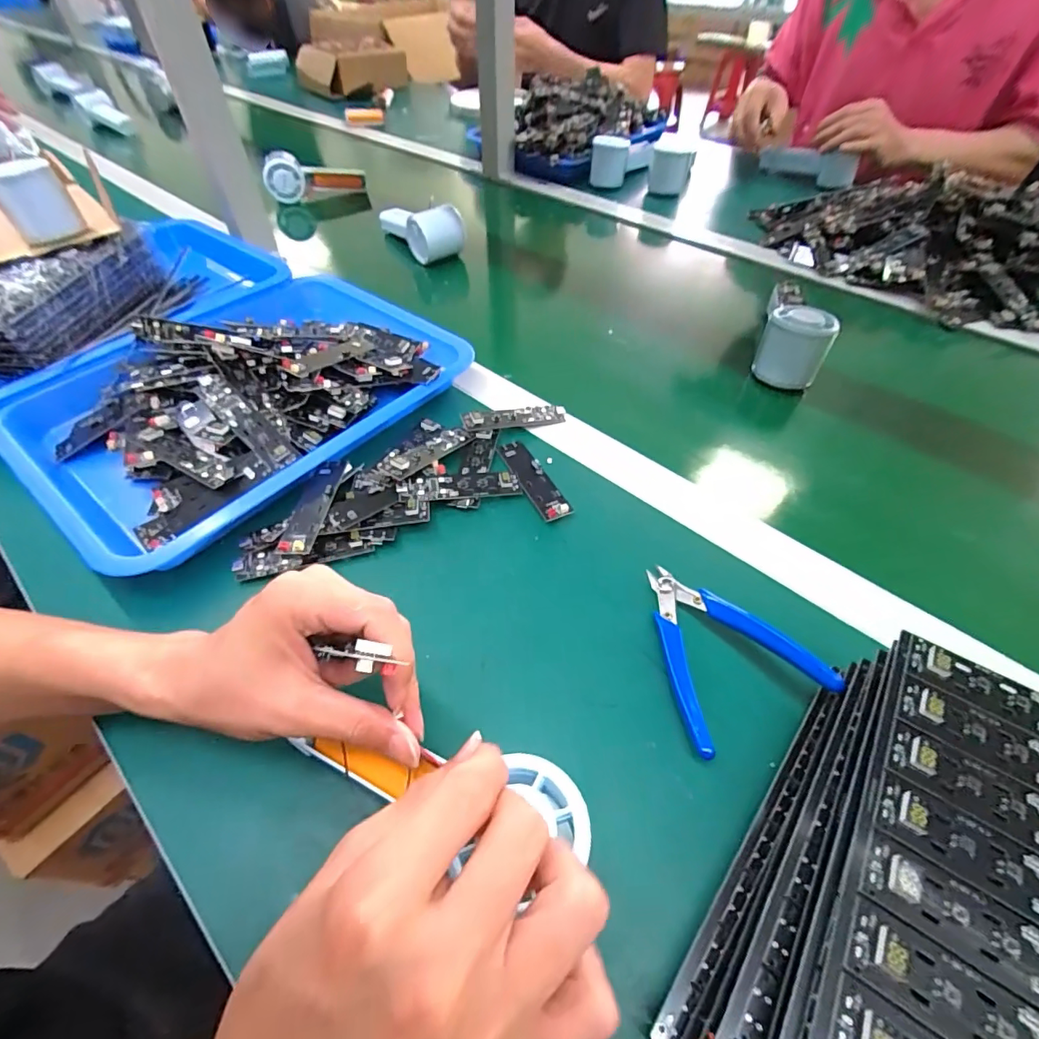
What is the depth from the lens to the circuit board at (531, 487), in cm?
39.9
